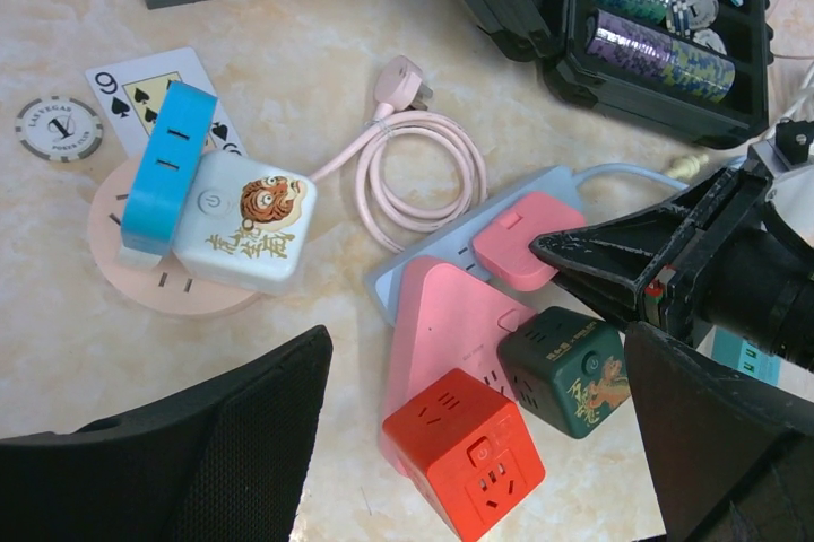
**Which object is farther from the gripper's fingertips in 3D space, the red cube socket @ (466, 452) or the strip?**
The strip

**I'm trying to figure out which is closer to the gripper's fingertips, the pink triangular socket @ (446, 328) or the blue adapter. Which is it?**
The blue adapter

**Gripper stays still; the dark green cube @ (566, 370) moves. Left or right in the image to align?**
Left

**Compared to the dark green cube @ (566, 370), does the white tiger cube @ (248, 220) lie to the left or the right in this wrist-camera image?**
Left

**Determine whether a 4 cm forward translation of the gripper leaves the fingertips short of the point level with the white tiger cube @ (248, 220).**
Yep

